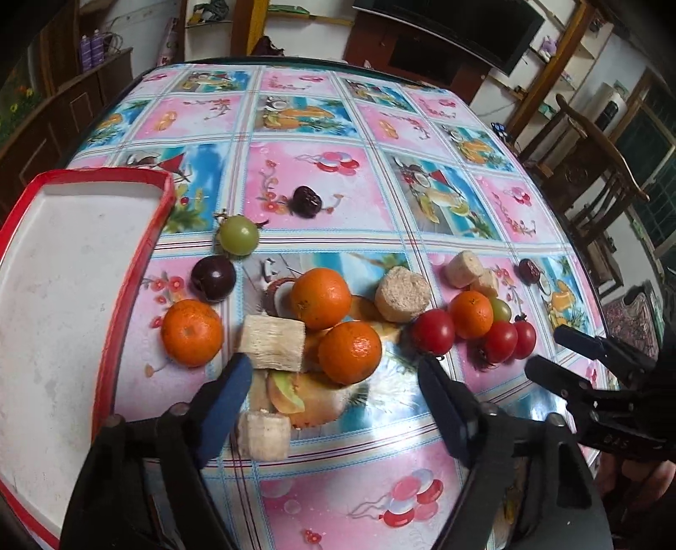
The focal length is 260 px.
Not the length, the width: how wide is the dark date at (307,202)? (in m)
About 0.025 meters.
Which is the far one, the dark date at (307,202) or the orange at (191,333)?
The dark date.
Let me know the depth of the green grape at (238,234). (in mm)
About 153 millimeters.
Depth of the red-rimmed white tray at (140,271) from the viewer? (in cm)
About 13.2 centimeters.
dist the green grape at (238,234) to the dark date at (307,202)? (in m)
About 0.061 meters.
